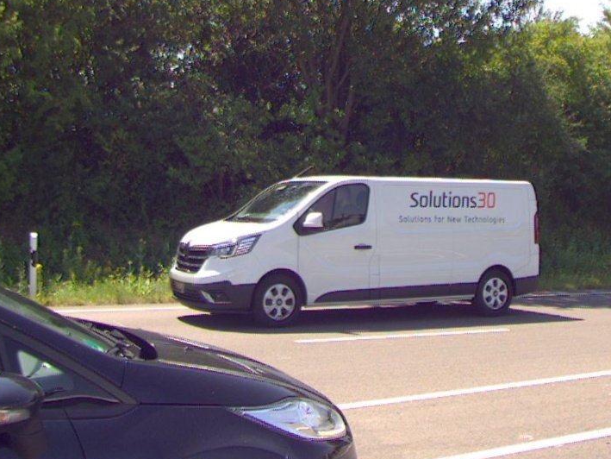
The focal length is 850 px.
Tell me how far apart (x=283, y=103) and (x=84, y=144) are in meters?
4.78

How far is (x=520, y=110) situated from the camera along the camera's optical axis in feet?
70.8

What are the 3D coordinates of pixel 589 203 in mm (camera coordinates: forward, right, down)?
(25816, 8575, -785)

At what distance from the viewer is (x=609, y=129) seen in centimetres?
2516

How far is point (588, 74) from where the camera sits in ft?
85.4

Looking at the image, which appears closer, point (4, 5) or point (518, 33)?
point (4, 5)

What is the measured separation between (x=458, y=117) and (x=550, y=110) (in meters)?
2.35

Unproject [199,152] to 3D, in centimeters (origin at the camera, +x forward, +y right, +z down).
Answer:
(1907, -240, -168)

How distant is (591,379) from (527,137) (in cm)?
1764

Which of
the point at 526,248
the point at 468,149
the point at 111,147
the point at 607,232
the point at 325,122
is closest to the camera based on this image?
the point at 526,248

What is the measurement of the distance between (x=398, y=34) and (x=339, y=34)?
1.64m

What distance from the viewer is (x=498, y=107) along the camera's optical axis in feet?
72.5

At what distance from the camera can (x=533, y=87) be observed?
22293mm

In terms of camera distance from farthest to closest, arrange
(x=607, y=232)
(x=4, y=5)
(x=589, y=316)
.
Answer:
(x=607, y=232)
(x=4, y=5)
(x=589, y=316)

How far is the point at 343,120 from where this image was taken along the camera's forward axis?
21.7 m

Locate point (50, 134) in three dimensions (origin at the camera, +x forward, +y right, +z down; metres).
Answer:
(19.34, -5.87, -2.11)

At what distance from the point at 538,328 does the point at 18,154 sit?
1195 cm

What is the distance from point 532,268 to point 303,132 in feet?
29.4

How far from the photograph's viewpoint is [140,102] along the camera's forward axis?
1896 cm

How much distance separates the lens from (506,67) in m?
21.8

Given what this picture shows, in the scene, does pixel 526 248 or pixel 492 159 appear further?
pixel 492 159

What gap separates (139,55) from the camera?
67.2ft

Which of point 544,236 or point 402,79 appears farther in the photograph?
point 402,79
